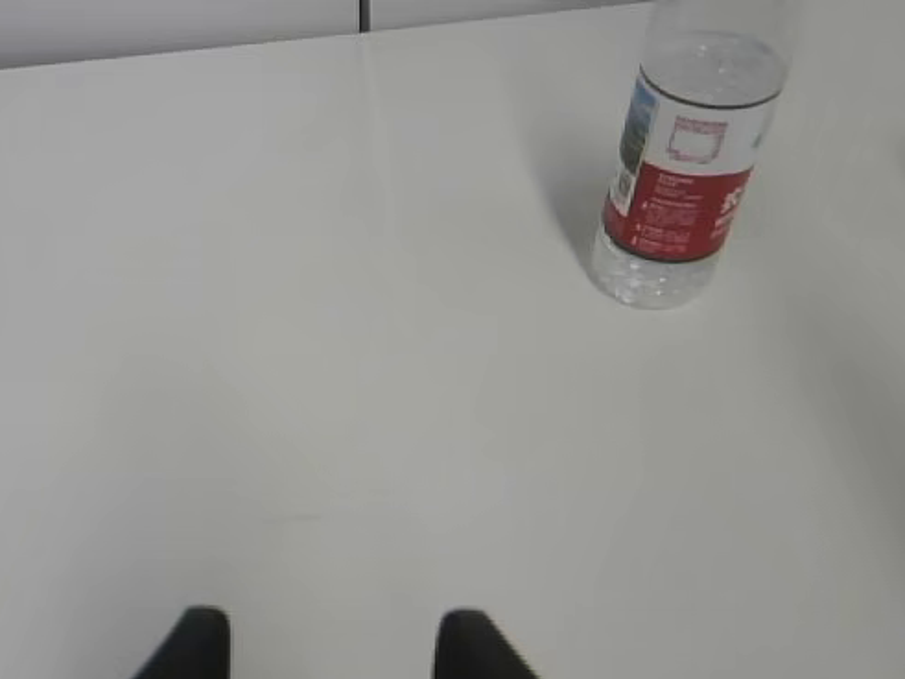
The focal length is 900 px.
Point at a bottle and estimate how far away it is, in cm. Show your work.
Location: (712, 78)
Edge pixels: (625, 130), (753, 162)
Apparent size = sqrt((753 - 625)^2 + (162 - 130)^2) = 132 px
Physical size: about 5.8 cm
Depth = focal length * physical size / apparent size = 900 * 5.8 / 132 = 39.5 cm
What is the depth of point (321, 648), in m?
0.36
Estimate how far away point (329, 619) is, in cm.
36.6
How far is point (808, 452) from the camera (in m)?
0.41
